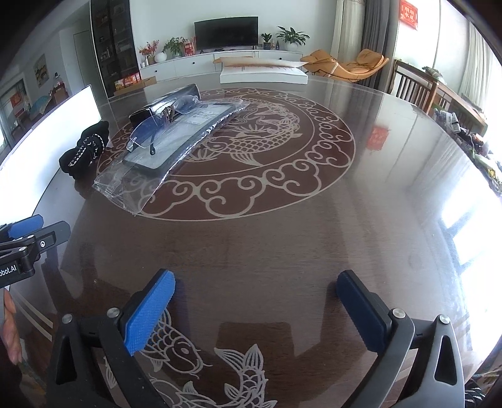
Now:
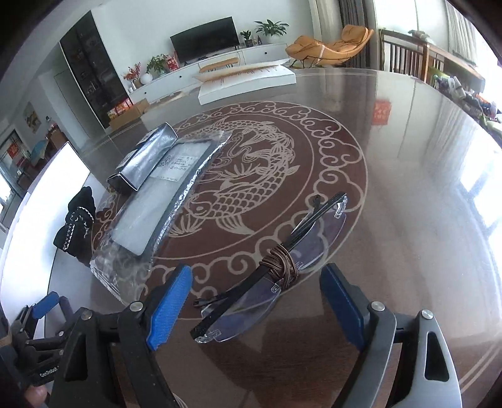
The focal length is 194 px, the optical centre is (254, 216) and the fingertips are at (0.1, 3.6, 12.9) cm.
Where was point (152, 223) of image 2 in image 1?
[172, 148]
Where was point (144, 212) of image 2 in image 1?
[165, 141]
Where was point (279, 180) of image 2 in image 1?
[285, 139]
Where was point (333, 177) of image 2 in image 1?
[328, 145]
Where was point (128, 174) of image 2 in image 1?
[155, 112]
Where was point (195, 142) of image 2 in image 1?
[216, 104]
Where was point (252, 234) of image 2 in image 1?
[260, 166]
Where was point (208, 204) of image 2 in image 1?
[224, 144]
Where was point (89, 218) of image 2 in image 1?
[101, 146]
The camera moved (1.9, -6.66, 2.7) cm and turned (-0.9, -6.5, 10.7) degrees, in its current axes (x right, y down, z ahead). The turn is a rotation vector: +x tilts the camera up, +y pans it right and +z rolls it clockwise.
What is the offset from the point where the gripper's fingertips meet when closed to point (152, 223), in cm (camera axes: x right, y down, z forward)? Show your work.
In image 1: (172, 148)
Lens distortion: too large to triangulate
Depth ≈ 16.6 cm
Right of the camera ≈ -9.7 cm
Down from the camera ≈ 0.7 cm
From the fingertips = (right, down, depth) - fingertips = (-9.7, 0.7, 16.6) - (0.1, 3.6, 12.9) = (-9.8, -2.9, 3.7) cm
Between the fingers? no
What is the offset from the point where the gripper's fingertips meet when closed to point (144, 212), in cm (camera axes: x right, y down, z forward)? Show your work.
In image 1: (165, 141)
Lens distortion: too large to triangulate
Depth ≈ 17.6 cm
Right of the camera ≈ -11.2 cm
Down from the camera ≈ -0.4 cm
From the fingertips = (right, down, depth) - fingertips = (-11.2, -0.4, 17.6) - (0.1, 3.6, 12.9) = (-11.3, -4.0, 4.7) cm
Between the fingers? no
